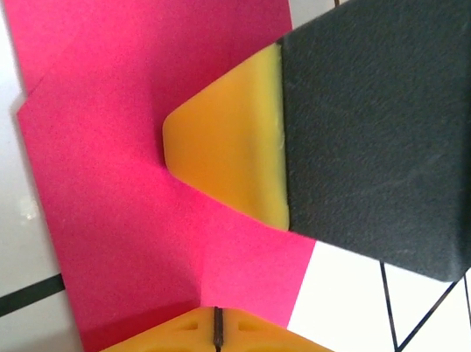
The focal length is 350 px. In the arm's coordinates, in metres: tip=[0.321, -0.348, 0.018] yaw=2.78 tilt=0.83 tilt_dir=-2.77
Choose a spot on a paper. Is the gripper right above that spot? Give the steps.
Paper: at (148, 250)
Spot straight below the gripper: (202, 319)
Gap right in the image ≈ -0.019 m
Gap up in the image ≈ 0.021 m
Image right, in the arm's axes = (cos(yaw), sin(yaw)) = (cos(2.78), sin(2.78)) = (-0.935, 0.354)
Image up, in the arm's axes = (-sin(yaw), cos(yaw)) = (-0.354, -0.935)
Move = gap right × image right + gap up × image up = -0.019 × (-0.935, 0.354) + 0.021 × (-0.354, -0.935) = (0.010, -0.026) m
New position = tip + move = (0.321, -0.348) + (0.010, -0.026) = (0.331, -0.374) m
Distance to move = √(0.010² + (-0.026)²) = 0.028 m
Lined up (within 0.02 m)? 0.028 ≥ 0.02, so no
